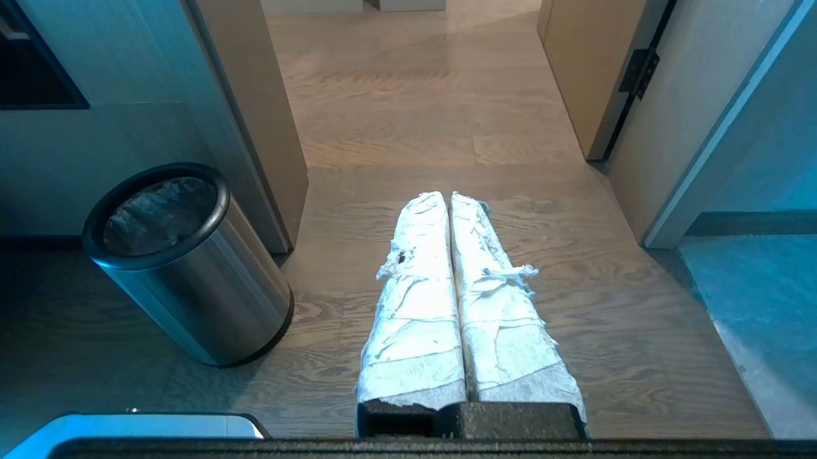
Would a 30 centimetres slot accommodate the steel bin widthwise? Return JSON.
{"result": true}
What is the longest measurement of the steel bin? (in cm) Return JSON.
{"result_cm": 38.9}
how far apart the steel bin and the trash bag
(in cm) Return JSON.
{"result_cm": 18.0}
